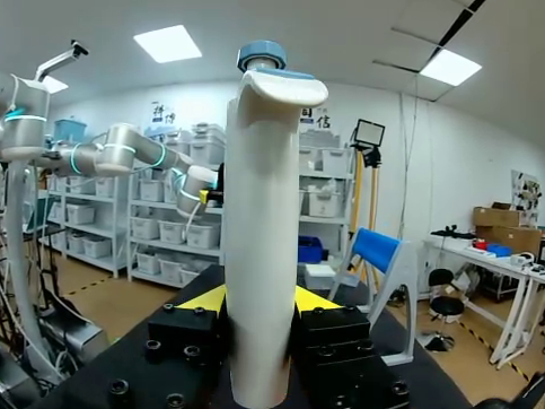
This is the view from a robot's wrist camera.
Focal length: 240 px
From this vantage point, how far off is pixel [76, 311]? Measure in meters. Roughly 0.831 m.
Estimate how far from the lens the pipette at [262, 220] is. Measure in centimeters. It's about 7.2 cm away.
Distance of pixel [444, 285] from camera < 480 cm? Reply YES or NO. YES
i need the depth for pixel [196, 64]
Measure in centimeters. About 241.7 cm from the camera.
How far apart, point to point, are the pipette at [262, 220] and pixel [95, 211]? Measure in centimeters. The distance is about 386.8 cm.
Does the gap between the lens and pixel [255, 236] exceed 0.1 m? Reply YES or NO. NO
